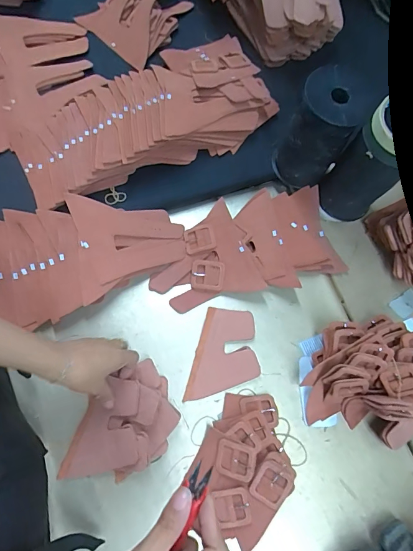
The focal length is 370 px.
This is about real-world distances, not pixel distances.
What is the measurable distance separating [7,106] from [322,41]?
58.3cm

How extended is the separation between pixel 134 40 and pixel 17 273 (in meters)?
0.49

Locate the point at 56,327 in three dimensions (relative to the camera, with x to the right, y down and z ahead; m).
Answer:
(-0.225, 0.078, 0.551)

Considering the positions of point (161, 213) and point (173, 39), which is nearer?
point (161, 213)

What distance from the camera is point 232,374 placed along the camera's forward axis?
55.7 cm

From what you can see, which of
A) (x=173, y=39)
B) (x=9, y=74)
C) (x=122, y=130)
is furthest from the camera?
(x=173, y=39)

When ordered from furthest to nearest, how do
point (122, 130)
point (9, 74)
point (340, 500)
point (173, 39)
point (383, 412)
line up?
point (173, 39) → point (9, 74) → point (122, 130) → point (340, 500) → point (383, 412)

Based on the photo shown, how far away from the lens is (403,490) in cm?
51.9

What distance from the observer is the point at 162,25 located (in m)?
0.69

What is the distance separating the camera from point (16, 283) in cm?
54.4

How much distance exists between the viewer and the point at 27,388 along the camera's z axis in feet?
1.71

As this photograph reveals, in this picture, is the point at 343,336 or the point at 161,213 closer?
the point at 343,336

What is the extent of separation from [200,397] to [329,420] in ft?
0.64

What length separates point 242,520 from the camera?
48.5 centimetres

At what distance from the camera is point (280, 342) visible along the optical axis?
0.58 meters

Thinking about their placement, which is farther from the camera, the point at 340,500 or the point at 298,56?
the point at 298,56

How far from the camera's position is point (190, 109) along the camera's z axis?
605mm

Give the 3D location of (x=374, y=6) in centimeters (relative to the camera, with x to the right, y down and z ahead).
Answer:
(35.9, -57.4, 78.0)

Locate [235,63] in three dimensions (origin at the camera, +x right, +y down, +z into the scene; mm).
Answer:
(53, -388, 668)

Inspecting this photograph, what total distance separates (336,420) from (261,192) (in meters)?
0.38

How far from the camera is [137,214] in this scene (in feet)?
1.96

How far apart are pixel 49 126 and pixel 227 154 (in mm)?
302

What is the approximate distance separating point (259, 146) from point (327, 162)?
0.13 meters
